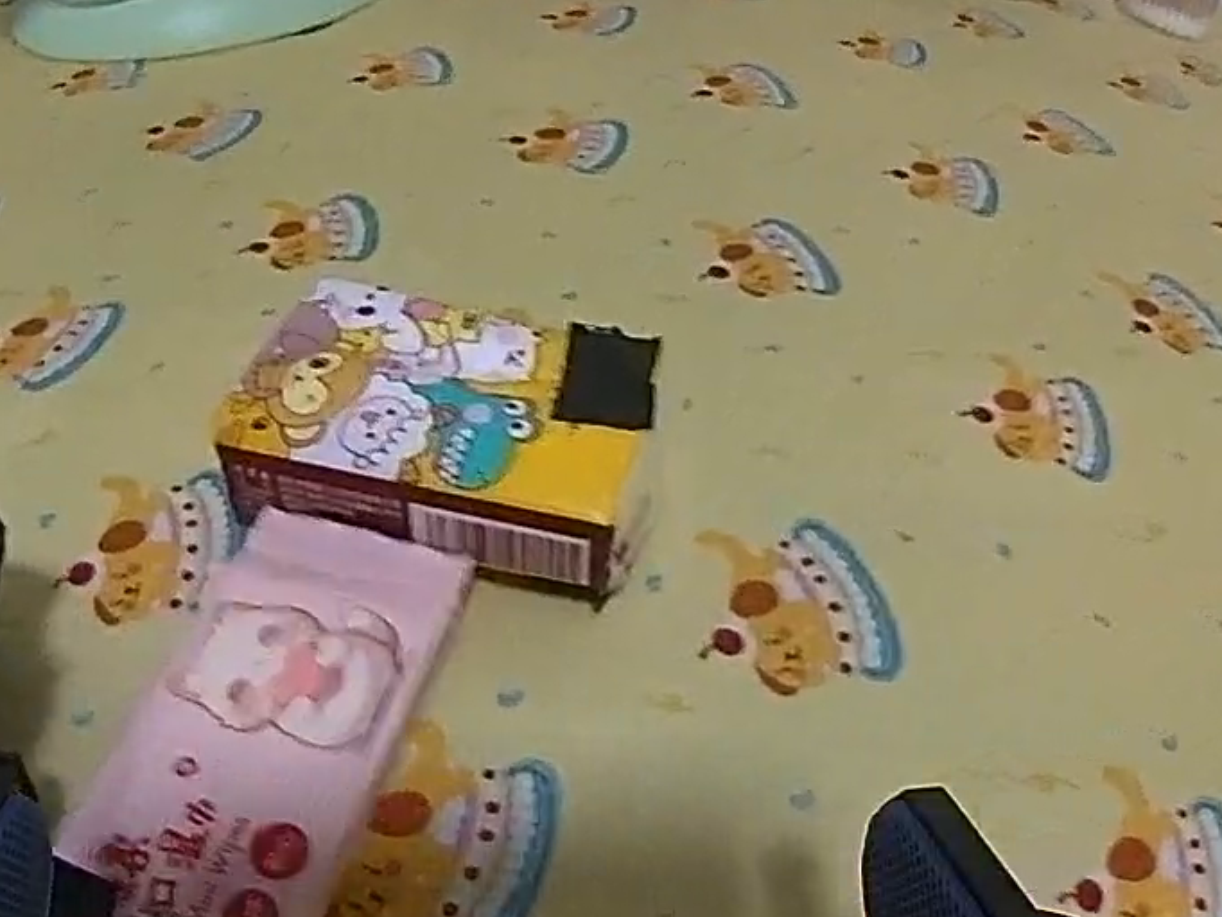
Q: Cutting the print down the middle and keeping only the right piece, would you still have most of the pink wipes pack?
A: no
Q: If arms enter from the left and right edges of the photo and the nearer arm always does the grasp, should the left arm take the pink wipes pack?
A: yes
